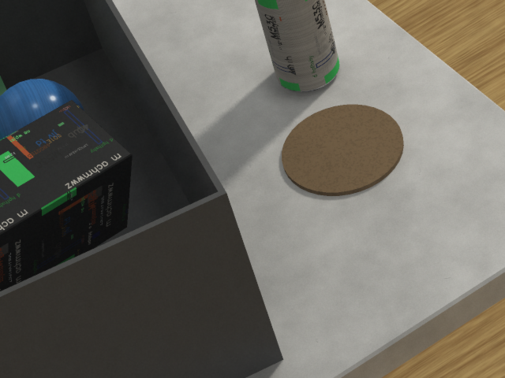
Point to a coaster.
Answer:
[342,150]

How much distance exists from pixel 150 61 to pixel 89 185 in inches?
13.90

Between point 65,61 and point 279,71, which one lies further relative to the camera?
point 65,61

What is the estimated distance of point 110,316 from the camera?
0.908 metres

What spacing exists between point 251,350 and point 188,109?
284 mm

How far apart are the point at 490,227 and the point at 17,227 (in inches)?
13.72

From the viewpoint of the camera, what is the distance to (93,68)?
125.6cm

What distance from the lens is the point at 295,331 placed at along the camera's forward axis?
1.013 meters

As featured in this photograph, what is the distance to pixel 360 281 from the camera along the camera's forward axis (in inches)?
40.61

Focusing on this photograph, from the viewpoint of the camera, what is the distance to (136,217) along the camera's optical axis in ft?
3.675

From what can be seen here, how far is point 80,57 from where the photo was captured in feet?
4.169

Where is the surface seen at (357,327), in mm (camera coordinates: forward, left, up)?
(1004, -73, -96)

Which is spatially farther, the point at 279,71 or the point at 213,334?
the point at 279,71

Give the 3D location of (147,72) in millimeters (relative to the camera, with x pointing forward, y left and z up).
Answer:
(975, 70, 78)

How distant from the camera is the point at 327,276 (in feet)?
3.415

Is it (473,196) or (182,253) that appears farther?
(473,196)

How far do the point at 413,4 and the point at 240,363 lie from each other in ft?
4.716

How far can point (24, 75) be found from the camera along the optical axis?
1.260 m
